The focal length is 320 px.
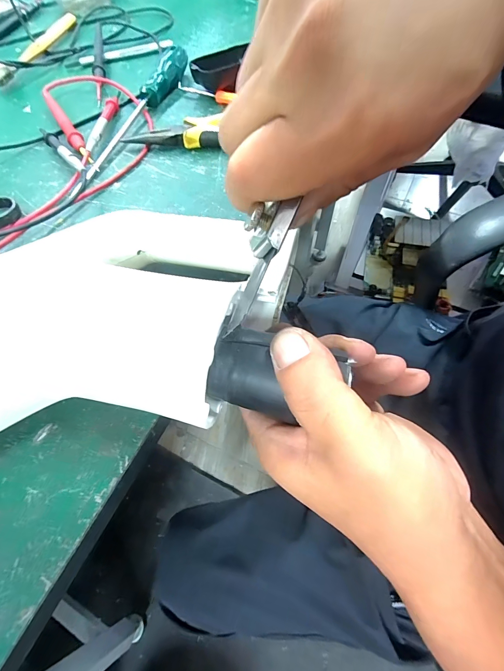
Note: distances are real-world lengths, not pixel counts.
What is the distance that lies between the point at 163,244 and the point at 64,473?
147 millimetres

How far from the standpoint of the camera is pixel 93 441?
0.17 m

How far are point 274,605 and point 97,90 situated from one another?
0.61m

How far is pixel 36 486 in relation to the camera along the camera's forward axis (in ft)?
0.54

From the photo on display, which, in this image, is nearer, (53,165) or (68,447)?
(68,447)

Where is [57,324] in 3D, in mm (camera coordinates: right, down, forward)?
(-114, -6, 185)

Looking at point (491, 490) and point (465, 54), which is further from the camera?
point (491, 490)

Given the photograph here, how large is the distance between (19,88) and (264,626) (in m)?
0.69

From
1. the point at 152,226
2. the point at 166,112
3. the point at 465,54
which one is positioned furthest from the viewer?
the point at 166,112

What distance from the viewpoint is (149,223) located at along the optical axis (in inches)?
8.44

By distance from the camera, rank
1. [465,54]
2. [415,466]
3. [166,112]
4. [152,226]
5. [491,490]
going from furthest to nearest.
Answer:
[166,112] → [491,490] → [152,226] → [415,466] → [465,54]

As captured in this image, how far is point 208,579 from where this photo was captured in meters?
0.36

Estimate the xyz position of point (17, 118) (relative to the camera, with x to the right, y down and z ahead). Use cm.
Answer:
(-26.4, -24.3, 35.7)

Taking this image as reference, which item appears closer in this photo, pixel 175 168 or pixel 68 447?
pixel 68 447

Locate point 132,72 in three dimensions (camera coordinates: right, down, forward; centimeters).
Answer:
(-14.8, -32.3, 39.9)

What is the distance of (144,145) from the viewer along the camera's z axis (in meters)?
0.31

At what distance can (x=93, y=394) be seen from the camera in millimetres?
165

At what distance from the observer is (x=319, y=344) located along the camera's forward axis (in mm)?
130

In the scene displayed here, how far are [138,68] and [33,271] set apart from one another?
0.36m

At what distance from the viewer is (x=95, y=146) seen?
307 millimetres

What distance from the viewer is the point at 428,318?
0.47 metres

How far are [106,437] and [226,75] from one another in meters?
0.35

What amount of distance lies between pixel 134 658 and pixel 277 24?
3.371 feet
